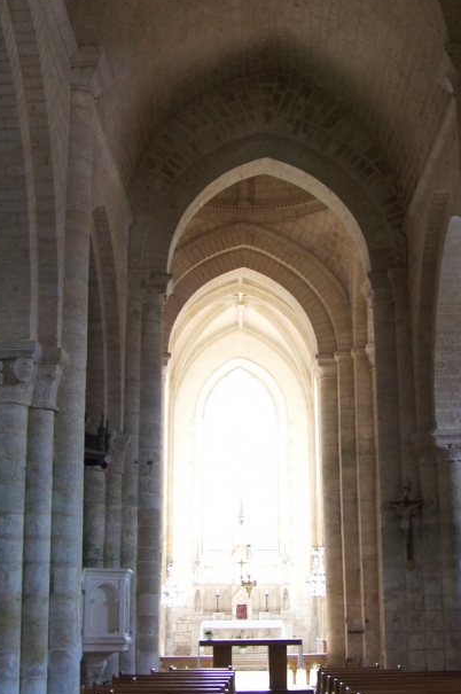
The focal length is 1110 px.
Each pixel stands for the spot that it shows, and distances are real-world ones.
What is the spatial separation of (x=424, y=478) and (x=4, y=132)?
10.0 metres

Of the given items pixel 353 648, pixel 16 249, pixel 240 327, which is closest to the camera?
pixel 16 249

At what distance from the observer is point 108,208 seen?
54.7ft

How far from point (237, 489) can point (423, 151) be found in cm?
2343

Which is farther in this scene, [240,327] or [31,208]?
[240,327]

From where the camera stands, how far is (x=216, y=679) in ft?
45.4

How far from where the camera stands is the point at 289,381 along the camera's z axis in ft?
124

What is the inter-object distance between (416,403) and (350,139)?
15.8 ft

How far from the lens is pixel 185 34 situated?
17.1 meters

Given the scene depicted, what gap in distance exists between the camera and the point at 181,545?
118ft

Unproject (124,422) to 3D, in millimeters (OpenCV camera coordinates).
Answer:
(-1749, 1240, 18569)

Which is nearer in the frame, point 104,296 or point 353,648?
point 104,296

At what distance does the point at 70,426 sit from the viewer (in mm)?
12419

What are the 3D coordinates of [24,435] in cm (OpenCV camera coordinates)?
(-209, 89, 1150)

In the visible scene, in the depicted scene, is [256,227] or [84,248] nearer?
[84,248]

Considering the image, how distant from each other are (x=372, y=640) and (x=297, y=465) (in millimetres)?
14393

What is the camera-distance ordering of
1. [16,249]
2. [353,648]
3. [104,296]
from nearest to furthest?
[16,249] < [104,296] < [353,648]

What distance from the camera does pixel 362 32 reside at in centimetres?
1668

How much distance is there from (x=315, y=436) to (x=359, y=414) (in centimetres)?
652

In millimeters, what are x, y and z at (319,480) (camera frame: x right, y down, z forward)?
(2483, 3690, 31191)

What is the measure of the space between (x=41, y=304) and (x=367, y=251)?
8.60 metres

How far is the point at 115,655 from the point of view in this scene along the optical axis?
17.0 metres

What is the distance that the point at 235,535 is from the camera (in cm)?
3762
